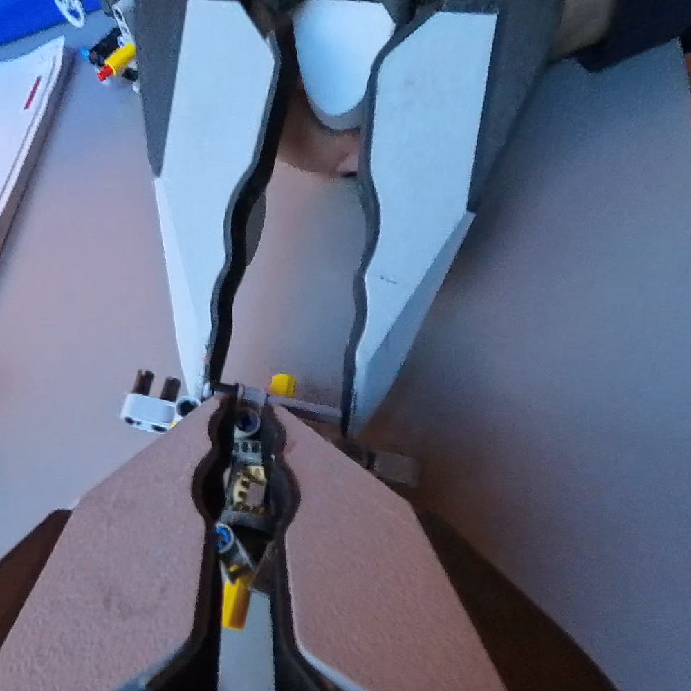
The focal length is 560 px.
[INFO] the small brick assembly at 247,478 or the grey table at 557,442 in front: the small brick assembly
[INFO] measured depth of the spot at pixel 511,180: 9.7 inches
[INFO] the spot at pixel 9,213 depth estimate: 10.7 inches
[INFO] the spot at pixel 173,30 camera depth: 5.8 inches
